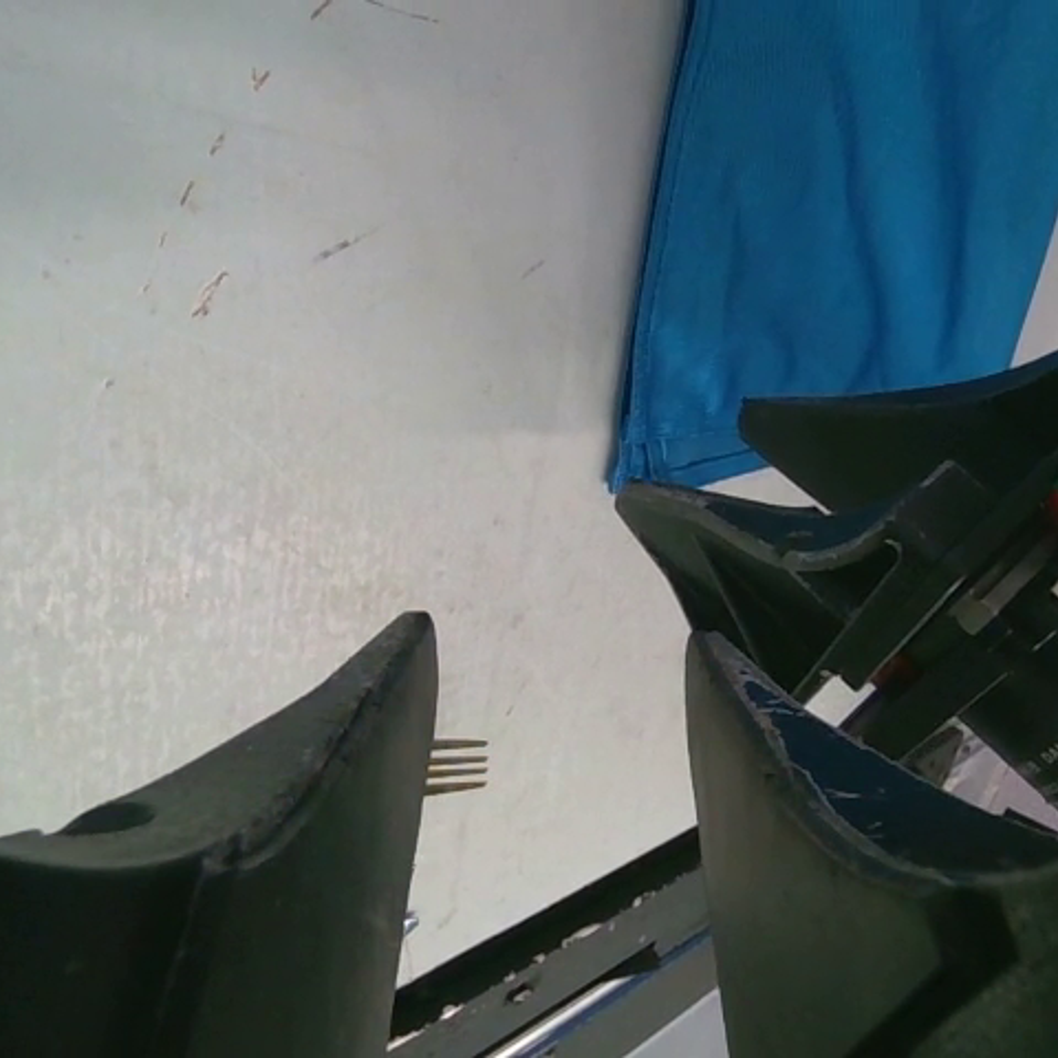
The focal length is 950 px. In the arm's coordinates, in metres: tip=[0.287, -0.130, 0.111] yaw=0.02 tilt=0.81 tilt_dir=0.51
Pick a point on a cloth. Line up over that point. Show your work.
Cloth: pixel (871, 133)
Spot straight below the gripper: (248, 443)
Error right in the image: about 0.239 m
Error up in the image: about 0.045 m
Image right, in the arm's axes = (cos(yaw), sin(yaw)) = (cos(0.02), sin(0.02)) = (1.000, 0.020)
Image up, in the arm's axes = (-sin(yaw), cos(yaw)) = (-0.020, 1.000)
Move = error right * image right + error up * image up = 0.239 * (1.000, 0.020) + 0.045 * (-0.020, 1.000) = (0.238, 0.050) m
New position = tip + move = (0.287, -0.130) + (0.238, 0.050) = (0.525, -0.080) m
Distance to move = sqrt(0.238^2 + 0.050^2) = 0.243 m
Lined up to begin with (within 0.02 m)? 0.243 >= 0.02, so no
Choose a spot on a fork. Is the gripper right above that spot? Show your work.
Fork: pixel (457, 765)
Spot straight below the gripper: (248, 443)
Error right in the image: about 0.050 m
Error up in the image: about -0.135 m
Image right, in the arm's axes = (cos(yaw), sin(yaw)) = (cos(0.02), sin(0.02)) = (1.000, 0.020)
Image up, in the arm's axes = (-sin(yaw), cos(yaw)) = (-0.020, 1.000)
Move = error right * image right + error up * image up = 0.050 * (1.000, 0.020) + (-0.135) * (-0.020, 1.000) = (0.053, -0.134) m
New position = tip + move = (0.287, -0.130) + (0.053, -0.134) = (0.340, -0.264) m
Distance to move = sqrt(0.053^2 + (-0.134)^2) = 0.144 m
Lined up (within 0.02 m)? 0.144 >= 0.02, so no
